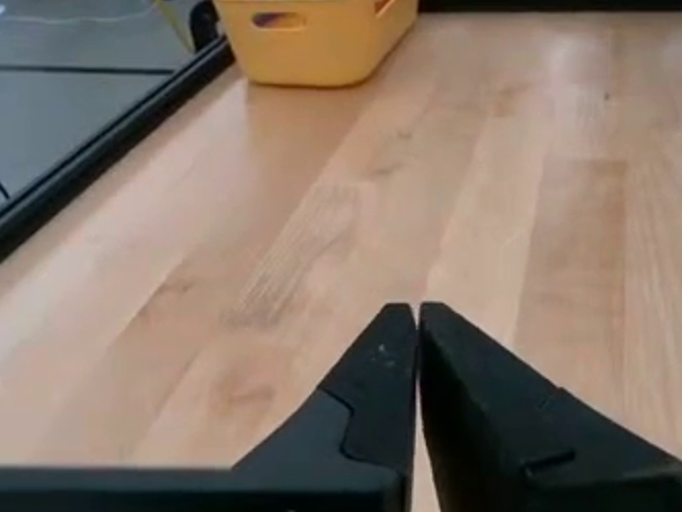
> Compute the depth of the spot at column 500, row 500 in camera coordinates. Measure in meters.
About 0.066 m
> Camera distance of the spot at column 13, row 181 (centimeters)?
About 228.6 cm
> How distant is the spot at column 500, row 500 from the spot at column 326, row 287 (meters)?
About 0.277 m
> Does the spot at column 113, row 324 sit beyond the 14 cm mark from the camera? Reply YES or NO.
YES
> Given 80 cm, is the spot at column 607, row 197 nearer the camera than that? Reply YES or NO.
YES
